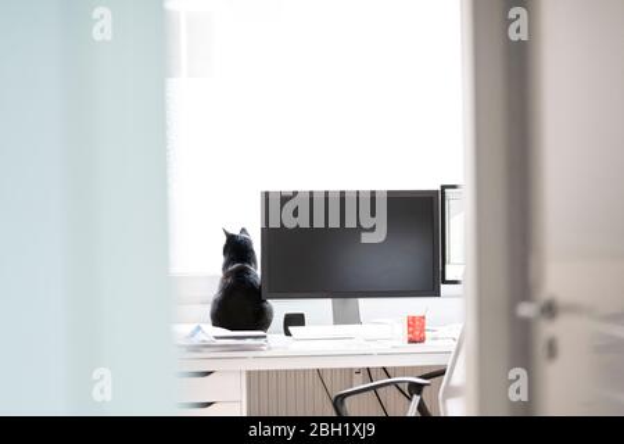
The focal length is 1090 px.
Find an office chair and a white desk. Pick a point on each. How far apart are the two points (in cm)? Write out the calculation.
Office chair: pixel (412, 387), depth ≈ 354.9 cm
White desk: pixel (287, 353), depth ≈ 377.4 cm
Offset in the image plane ≈ 41.9 cm
Depth offset = 377.4 - 354.9 = 22.5 cm
Total distance = √(offset in the image plane² + depth offset²) = √(41.9² + 22.5²) = 47.6 cm
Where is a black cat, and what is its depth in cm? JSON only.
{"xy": [240, 289], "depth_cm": 408.4}
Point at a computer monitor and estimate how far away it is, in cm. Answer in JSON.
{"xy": [350, 246], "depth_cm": 412.7}
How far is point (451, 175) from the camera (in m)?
4.691
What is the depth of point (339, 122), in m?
4.655
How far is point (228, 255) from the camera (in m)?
4.163
